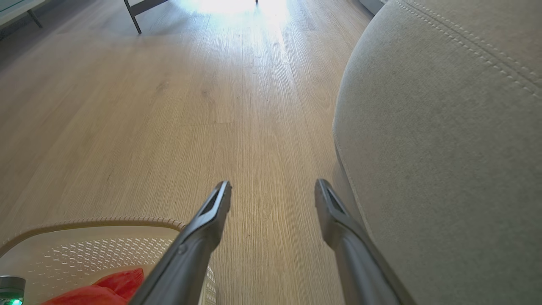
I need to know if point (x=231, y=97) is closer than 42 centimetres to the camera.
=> No
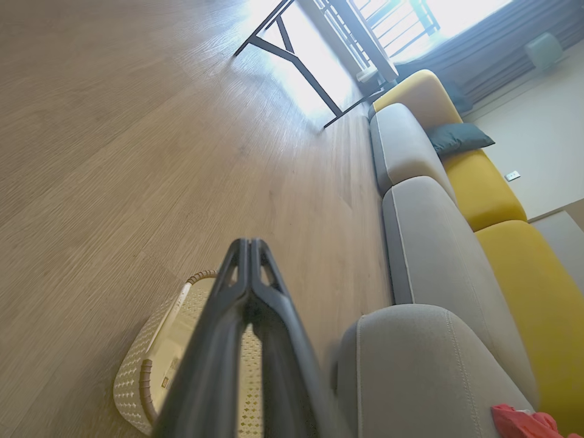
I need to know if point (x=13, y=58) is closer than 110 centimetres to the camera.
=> Yes
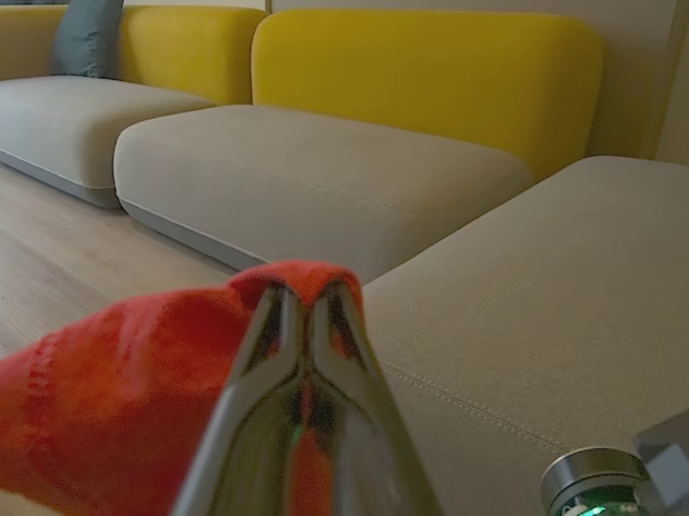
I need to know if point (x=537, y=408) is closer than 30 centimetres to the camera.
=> No
